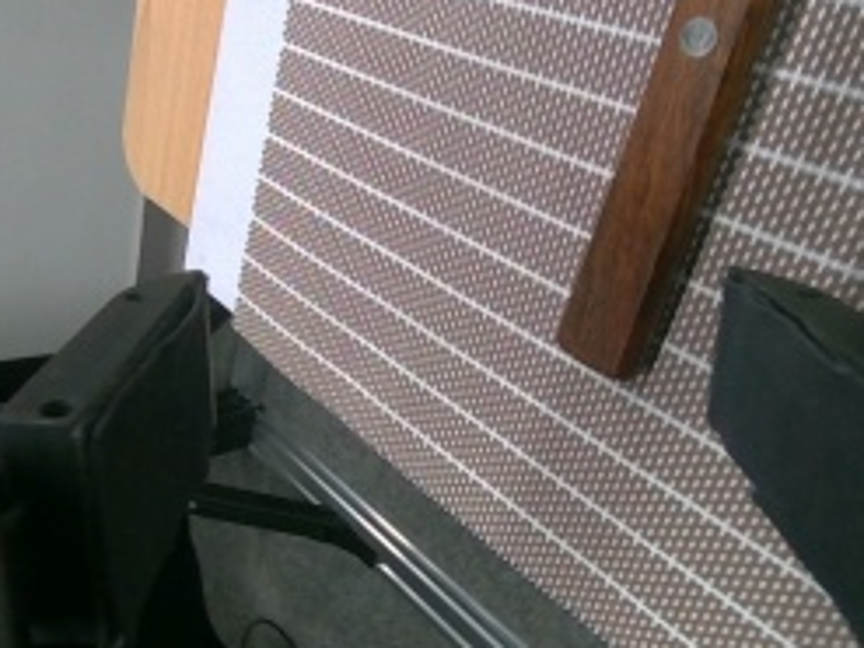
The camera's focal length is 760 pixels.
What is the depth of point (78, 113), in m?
1.223
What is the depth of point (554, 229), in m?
0.158
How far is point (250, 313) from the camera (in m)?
0.238
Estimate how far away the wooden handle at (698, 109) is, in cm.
12.7
